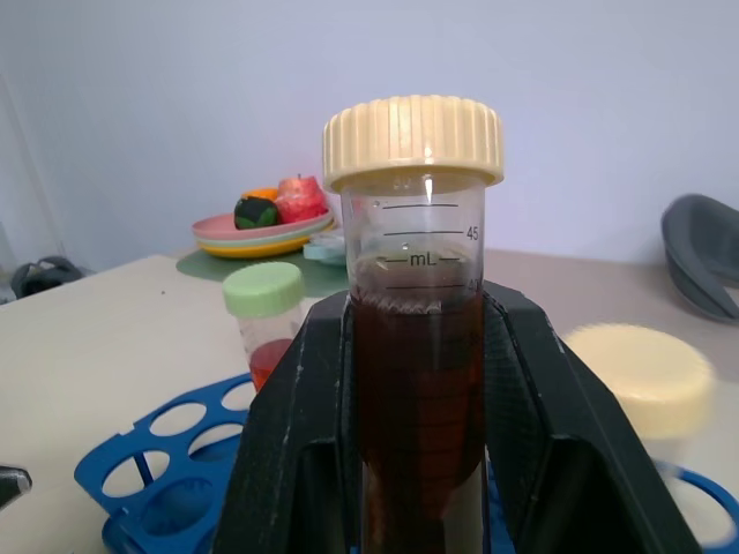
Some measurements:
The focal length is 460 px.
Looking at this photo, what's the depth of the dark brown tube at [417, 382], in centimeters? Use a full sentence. Seen from the camera, the dark brown tube at [417, 382] lies at a depth of 7.6 centimeters.
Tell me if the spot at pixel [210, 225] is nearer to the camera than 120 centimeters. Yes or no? Yes.
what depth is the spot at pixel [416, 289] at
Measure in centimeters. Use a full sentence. From where the picture was taken, the spot at pixel [416, 289] is about 7.5 centimeters away.
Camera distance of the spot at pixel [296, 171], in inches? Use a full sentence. The z-distance from the camera to the spot at pixel [296, 171] is 29.1 inches.
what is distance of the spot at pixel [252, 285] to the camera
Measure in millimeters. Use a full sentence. The camera sees the spot at pixel [252, 285] at a depth of 191 millimeters.
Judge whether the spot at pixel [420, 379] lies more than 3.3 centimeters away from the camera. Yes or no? Yes.
